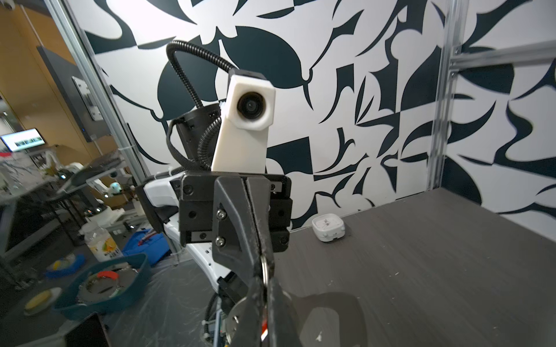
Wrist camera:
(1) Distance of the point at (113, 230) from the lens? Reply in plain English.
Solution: The photo places the point at (113, 230) at a depth of 1.004 metres.
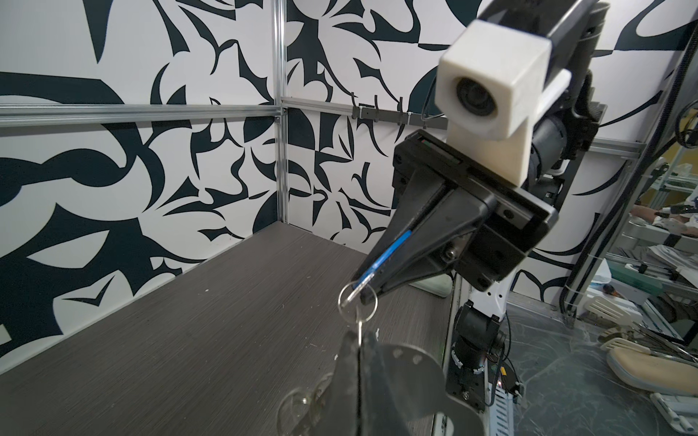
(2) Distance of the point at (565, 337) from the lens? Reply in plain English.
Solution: The photo places the point at (565, 337) at a depth of 0.619 metres.
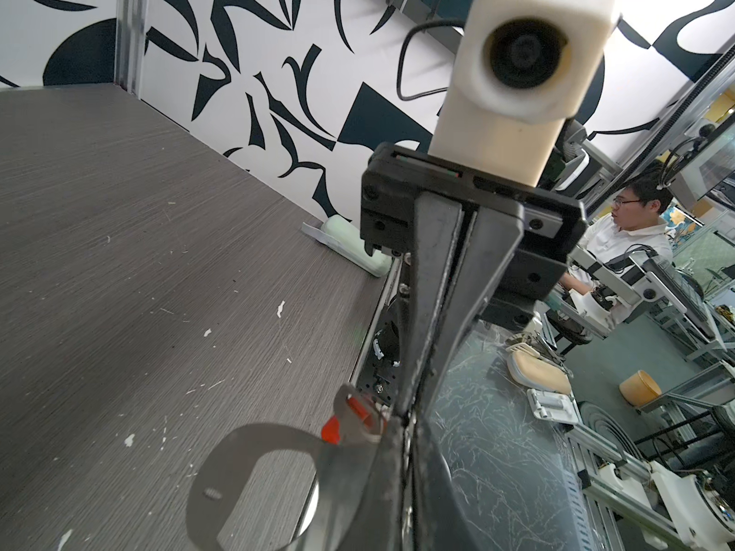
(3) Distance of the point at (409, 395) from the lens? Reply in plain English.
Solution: The photo places the point at (409, 395) at a depth of 0.096 metres.
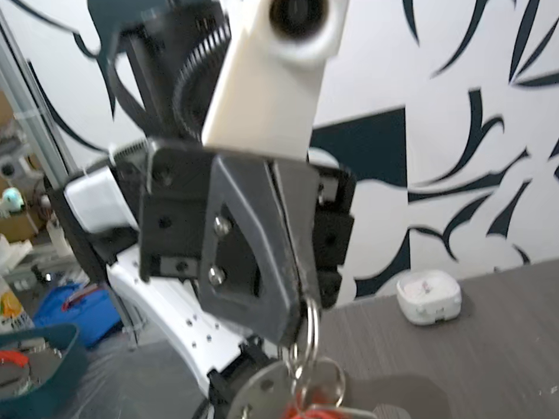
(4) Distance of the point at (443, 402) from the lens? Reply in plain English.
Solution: The photo places the point at (443, 402) at a depth of 0.489 metres.
